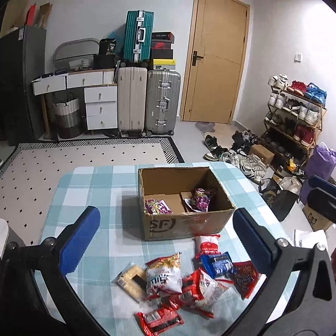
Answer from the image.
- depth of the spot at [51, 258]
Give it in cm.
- That's 5.1 centimeters.
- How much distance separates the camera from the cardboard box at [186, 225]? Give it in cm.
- 32.5 centimeters or so.
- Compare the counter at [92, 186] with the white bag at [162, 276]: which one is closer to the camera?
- the white bag
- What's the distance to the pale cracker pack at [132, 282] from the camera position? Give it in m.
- I'd say 0.250 meters.
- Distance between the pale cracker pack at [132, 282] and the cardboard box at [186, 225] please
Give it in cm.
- Close to 16.9 centimeters.
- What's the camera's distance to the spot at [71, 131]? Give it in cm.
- I'd say 155.1 centimeters.
